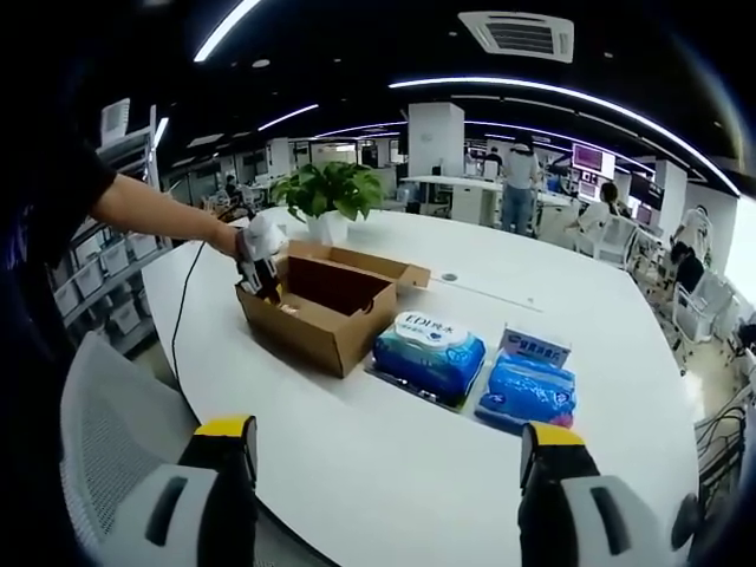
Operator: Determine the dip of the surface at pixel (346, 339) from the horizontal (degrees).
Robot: 89°.
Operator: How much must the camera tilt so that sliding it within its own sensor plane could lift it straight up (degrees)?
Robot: 28°.
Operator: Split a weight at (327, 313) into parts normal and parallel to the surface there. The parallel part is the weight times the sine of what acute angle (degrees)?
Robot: 3°.
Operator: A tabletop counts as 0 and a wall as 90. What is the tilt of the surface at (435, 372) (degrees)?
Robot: 75°.
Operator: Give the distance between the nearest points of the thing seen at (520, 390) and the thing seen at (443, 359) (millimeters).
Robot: 20 mm.
